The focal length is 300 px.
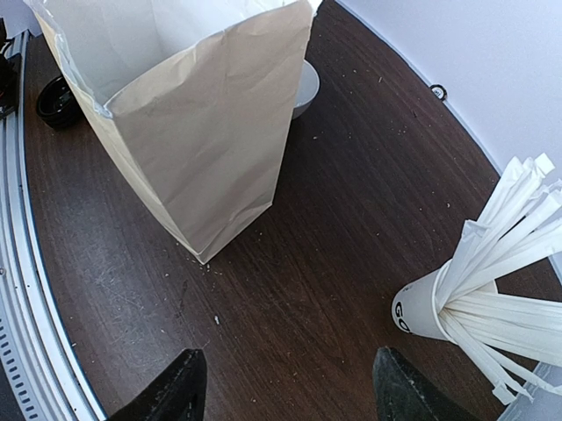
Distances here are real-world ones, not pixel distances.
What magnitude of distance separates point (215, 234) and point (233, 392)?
0.176 m

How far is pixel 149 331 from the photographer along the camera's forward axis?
0.292 metres

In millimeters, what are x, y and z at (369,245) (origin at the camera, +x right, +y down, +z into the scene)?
(106, 46, 365)

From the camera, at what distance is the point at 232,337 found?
30.3cm

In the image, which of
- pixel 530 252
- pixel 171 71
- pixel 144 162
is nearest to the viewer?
pixel 171 71

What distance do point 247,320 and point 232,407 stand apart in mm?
103

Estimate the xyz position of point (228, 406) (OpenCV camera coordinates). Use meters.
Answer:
(-0.062, 0.217, 0.273)

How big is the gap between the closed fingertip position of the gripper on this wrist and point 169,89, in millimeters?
109

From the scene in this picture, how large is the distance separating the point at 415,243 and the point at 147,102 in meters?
0.369

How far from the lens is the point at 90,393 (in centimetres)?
24.9

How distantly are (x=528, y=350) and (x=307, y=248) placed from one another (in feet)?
0.853

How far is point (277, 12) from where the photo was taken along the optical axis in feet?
0.368

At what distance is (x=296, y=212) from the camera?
0.368m

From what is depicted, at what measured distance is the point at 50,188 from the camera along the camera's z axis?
33.2 cm

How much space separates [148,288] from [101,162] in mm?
190

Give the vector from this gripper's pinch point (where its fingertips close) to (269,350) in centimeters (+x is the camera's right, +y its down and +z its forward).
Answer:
(-2.0, 10.2, 21.1)

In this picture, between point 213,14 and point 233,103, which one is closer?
point 233,103

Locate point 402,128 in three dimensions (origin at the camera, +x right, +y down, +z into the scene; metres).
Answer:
(0.190, -0.130, 0.447)

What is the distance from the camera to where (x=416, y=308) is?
0.267 metres

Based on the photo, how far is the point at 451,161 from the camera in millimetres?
438

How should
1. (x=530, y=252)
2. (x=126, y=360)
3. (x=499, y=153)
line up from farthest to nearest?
1. (x=499, y=153)
2. (x=126, y=360)
3. (x=530, y=252)

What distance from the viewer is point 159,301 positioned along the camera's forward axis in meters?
0.306

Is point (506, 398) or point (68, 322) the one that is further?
point (68, 322)

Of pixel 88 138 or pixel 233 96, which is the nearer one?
pixel 233 96

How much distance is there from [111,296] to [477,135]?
0.657m

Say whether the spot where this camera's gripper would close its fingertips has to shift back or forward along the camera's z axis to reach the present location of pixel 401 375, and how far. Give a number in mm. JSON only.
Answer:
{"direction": "back", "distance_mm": 21}

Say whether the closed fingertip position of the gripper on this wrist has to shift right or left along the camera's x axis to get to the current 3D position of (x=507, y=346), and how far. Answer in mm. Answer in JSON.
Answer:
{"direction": "right", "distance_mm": 183}
